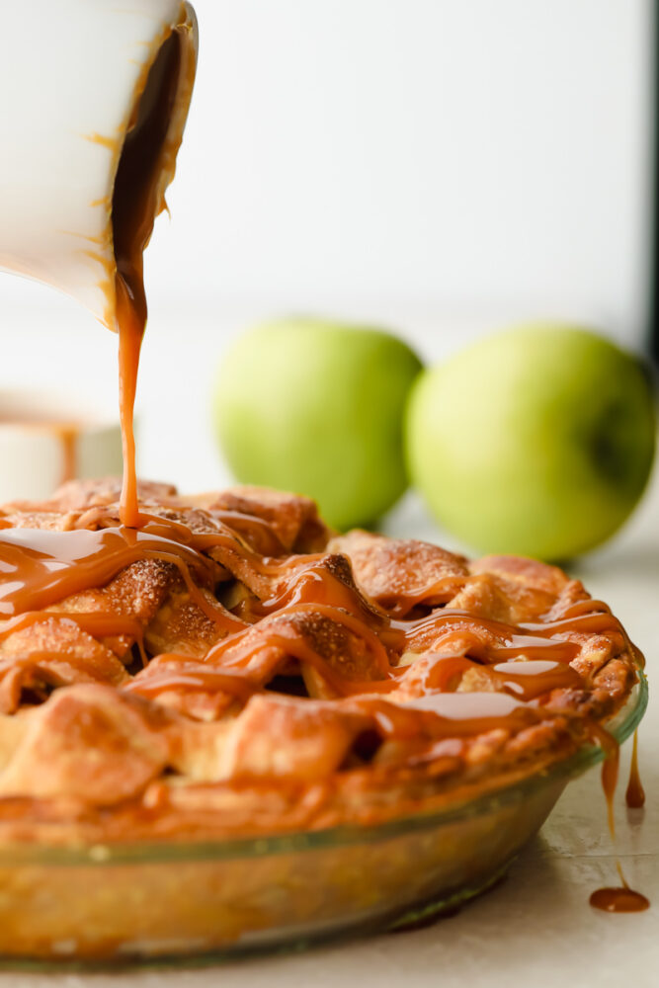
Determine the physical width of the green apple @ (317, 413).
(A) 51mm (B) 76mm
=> B
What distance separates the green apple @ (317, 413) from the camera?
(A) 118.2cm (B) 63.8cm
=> B
